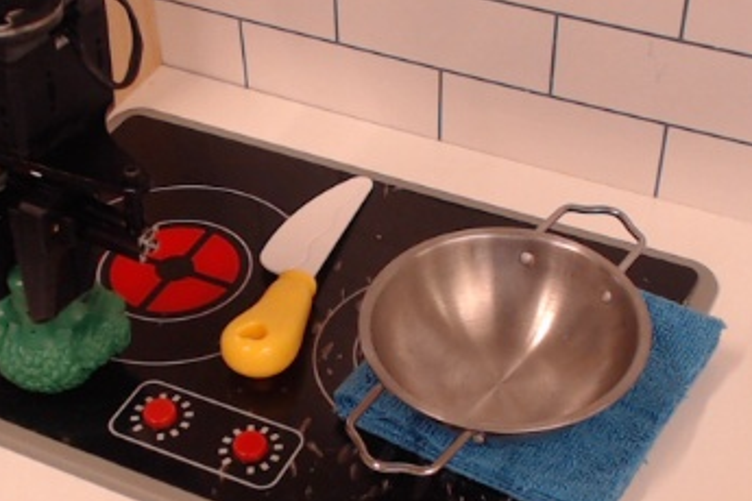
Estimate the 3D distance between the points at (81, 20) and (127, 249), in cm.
7.0
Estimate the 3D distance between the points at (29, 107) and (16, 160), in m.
0.02
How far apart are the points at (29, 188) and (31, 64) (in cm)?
4.7
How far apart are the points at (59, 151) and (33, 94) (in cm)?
1.9
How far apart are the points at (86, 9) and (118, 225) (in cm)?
6.5
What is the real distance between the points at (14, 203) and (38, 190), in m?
0.01
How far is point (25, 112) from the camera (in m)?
0.39
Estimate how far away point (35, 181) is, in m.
0.42
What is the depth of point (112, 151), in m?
0.41
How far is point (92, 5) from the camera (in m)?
0.40
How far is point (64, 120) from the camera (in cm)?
41.2
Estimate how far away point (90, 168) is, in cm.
40.0
